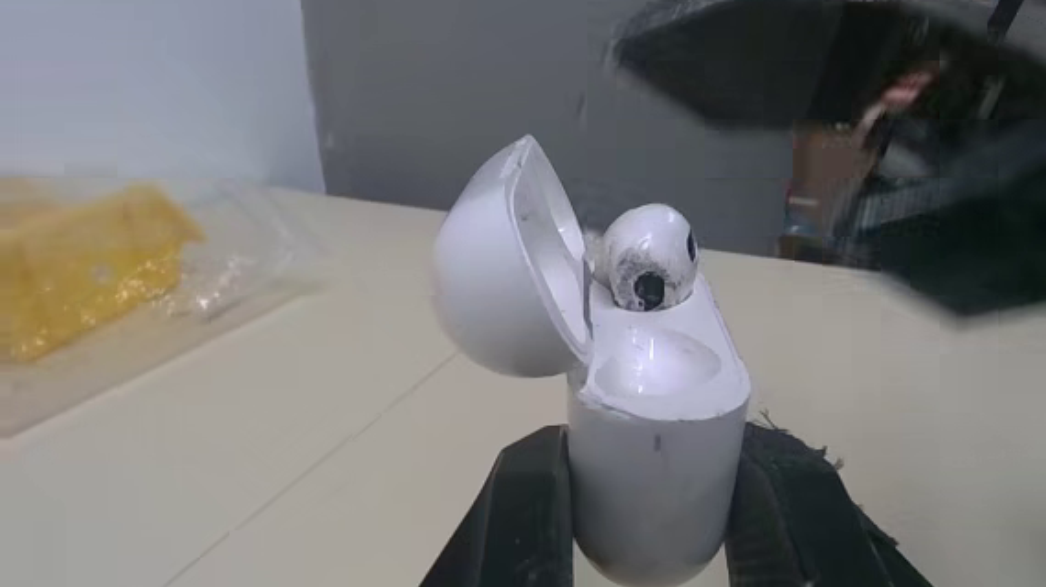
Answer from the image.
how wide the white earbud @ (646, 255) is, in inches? 0.5 inches.
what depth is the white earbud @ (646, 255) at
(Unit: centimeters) 8.4 centimeters.
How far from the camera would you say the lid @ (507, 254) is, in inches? 2.9 inches.
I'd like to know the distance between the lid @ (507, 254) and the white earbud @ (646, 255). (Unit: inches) 0.7 inches.
